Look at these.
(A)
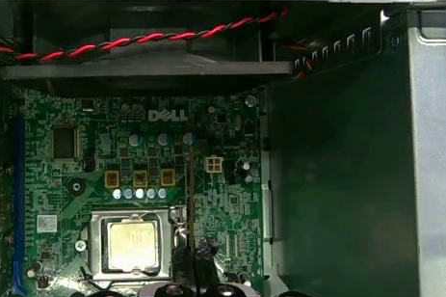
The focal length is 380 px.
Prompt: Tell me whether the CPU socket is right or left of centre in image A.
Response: Left

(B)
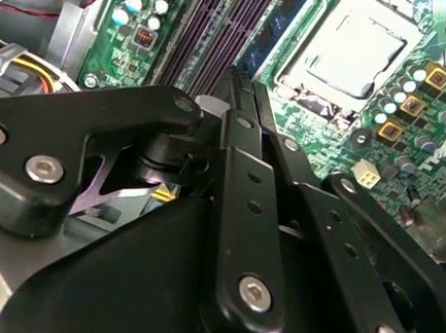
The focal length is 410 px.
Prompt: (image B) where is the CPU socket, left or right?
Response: Right

